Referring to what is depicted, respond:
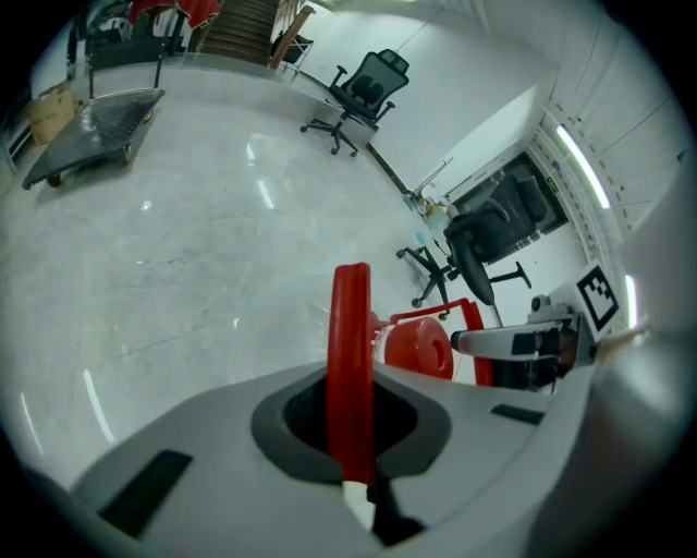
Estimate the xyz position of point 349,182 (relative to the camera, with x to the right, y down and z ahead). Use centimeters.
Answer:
(2.7, -81.6, 126.0)

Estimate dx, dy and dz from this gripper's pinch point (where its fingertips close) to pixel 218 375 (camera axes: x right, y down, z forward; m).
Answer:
(-0.378, 0.226, 0.257)

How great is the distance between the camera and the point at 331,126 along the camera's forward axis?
1339mm

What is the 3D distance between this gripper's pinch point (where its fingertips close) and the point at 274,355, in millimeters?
489

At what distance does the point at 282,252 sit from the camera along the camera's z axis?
658 mm

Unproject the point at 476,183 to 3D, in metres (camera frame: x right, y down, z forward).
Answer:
(3.123, -2.302, 2.984)

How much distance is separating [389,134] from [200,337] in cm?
288.3

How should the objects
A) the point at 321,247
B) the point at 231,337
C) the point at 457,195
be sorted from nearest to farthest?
the point at 231,337
the point at 321,247
the point at 457,195

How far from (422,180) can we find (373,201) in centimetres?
108.8

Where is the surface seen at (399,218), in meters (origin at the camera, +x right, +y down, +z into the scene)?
(0.530, -0.610, 1.536)

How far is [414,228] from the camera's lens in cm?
168.0

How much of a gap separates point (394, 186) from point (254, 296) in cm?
216.6

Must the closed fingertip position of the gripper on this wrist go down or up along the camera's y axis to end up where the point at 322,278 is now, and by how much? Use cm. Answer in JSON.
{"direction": "up", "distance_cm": 5.9}

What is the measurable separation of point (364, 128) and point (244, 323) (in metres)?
2.690

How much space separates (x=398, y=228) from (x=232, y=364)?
147.7 cm

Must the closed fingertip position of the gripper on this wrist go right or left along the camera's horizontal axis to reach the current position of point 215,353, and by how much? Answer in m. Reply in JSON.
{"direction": "left", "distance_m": 0.394}

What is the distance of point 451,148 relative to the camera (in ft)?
4.754

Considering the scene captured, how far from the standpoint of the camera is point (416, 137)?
1.650 m

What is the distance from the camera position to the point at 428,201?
220.9cm

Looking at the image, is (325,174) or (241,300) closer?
(241,300)

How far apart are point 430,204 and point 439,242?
0.661m

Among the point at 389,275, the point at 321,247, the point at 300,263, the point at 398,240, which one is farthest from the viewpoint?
the point at 398,240

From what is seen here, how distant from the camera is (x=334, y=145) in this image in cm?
147.8

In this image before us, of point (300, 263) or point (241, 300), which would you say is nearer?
point (241, 300)

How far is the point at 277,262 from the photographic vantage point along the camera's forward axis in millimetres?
627

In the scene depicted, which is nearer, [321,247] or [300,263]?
[300,263]

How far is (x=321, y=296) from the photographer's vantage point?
2.237ft
